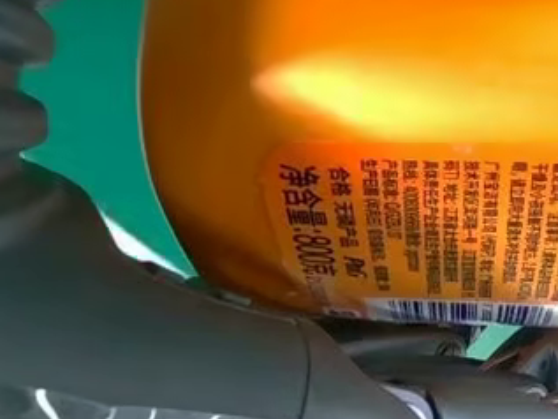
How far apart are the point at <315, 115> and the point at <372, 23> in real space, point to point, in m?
about 0.012 metres

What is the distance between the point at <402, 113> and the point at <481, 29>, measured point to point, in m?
about 0.013 metres

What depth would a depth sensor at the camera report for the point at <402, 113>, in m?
about 0.085 metres

